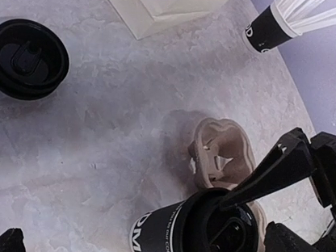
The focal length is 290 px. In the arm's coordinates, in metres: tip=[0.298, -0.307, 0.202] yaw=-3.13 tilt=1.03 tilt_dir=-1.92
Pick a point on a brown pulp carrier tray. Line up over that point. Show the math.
Brown pulp carrier tray: at (222, 151)
Where the gripper would land: (43, 239)
Offset right in the picture ~ 0.238 m
Offset up in the picture ~ 0.121 m
Picture right, in the arm's axes = (cos(yaw), sin(yaw)) = (cos(-3.13), sin(-3.13)) = (-1.000, -0.012)
Picture up, in the arm's axes = (-sin(yaw), cos(yaw)) = (0.012, -1.000)
Move = offset right * picture right + offset up * picture up = 0.238 * (-1.000, -0.012) + 0.121 * (0.012, -1.000) = (-0.237, -0.124) m
Goal = tip + move = (0.298, -0.307) + (-0.237, -0.124) = (0.061, -0.431) m
Distance to move = sqrt((-0.237)**2 + (-0.124)**2) = 0.267 m
Lined up before the move (within 0.02 m)? 0.267 >= 0.02, so no
